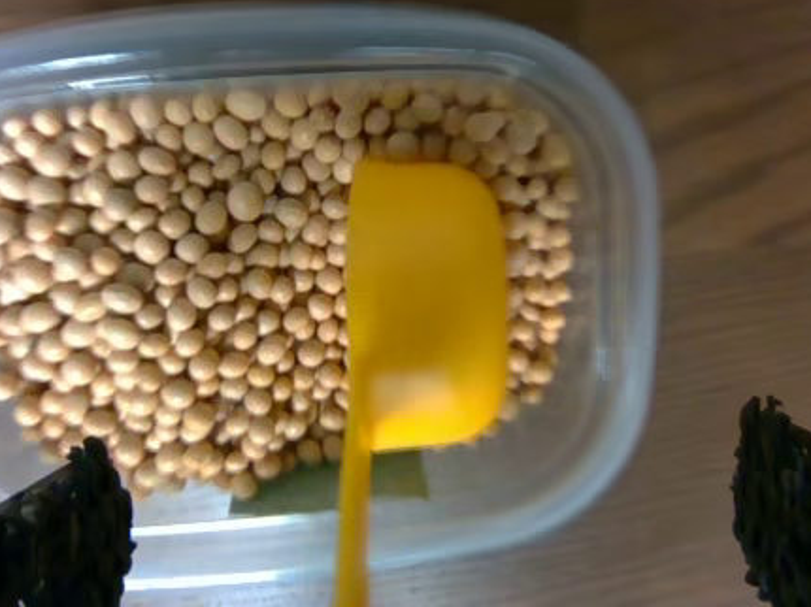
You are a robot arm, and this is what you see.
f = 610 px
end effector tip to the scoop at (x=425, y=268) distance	0.044m
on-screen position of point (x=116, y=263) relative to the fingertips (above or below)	above
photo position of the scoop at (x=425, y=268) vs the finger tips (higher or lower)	higher
